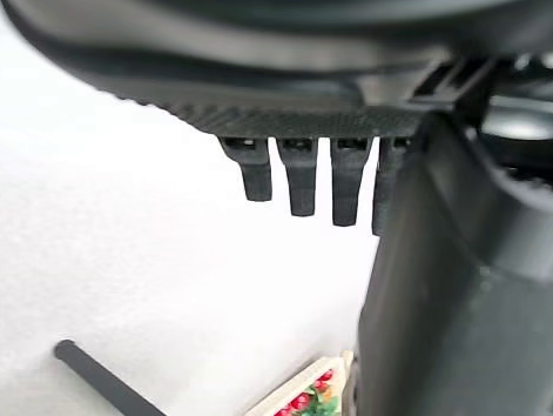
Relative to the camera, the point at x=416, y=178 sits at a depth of 6.2 cm.
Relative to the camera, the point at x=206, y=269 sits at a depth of 82.0 cm.
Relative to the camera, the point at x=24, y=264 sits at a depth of 56.0 cm.
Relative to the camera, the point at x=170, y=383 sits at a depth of 77.5 cm.
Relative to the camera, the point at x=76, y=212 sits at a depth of 60.9 cm.
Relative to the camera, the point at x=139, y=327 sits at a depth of 70.6 cm.
